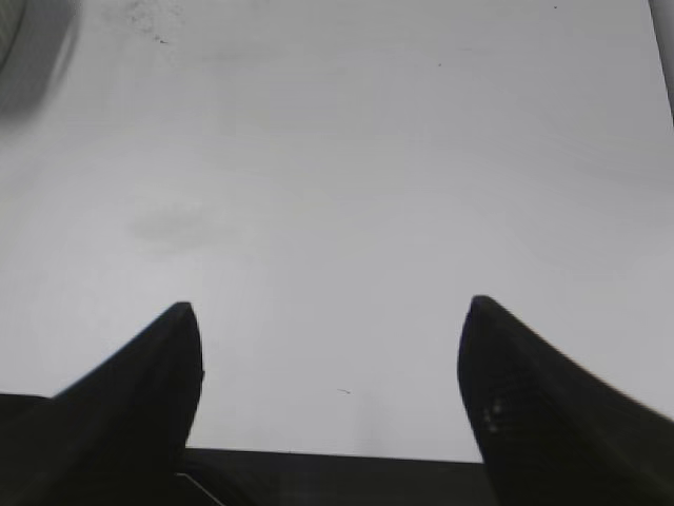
Determine whether pixel (213, 258) is positioned at a distance of less than 60 cm from the camera. (yes/no)
Yes.
In this picture, how far from the camera is pixel (606, 389), in cm? Number only.
8.2
Estimate the camera's range to pixel (62, 200). (in cm) Number only.
34.8
how about pixel (119, 210), is it farther than 60 cm from the camera
(yes/no)
No.
If I'm looking through this camera, how far away is pixel (634, 43), in cm? Number only.
42.6
What distance separates pixel (260, 263) from the camera, in cm? Number only.
34.2
I want to know how far pixel (317, 406) is from the camera. (in cm) Number only.
31.2
How far do you reckon pixel (213, 258) is from pixel (62, 200), in cm? Number only.
10.9
